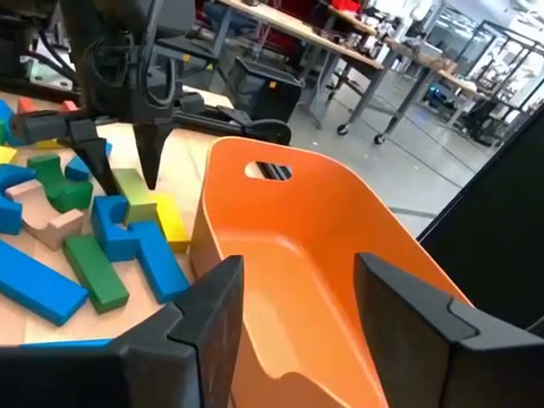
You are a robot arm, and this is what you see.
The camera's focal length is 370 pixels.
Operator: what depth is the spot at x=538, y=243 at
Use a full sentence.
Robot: The distance from the camera to the spot at x=538, y=243 is 112.2 centimetres.
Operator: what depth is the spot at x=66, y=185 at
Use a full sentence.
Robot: The distance from the camera to the spot at x=66, y=185 is 34.9 centimetres.
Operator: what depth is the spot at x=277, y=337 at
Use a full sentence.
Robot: The distance from the camera to the spot at x=277, y=337 is 33.5 centimetres.
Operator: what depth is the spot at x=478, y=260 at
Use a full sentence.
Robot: The distance from the camera to the spot at x=478, y=260 is 128.9 centimetres.
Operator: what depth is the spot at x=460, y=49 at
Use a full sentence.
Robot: The distance from the camera to the spot at x=460, y=49 is 485.3 centimetres.
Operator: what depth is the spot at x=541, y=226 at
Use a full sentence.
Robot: The distance from the camera to the spot at x=541, y=226 is 112.4 centimetres.
